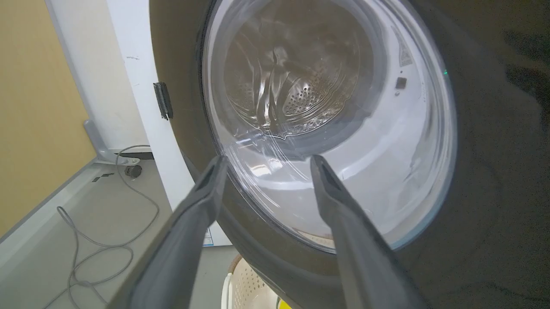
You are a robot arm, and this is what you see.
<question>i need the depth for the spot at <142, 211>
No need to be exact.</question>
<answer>76 cm</answer>
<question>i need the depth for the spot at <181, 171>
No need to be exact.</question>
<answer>46 cm</answer>
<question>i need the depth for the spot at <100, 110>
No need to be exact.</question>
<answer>90 cm</answer>
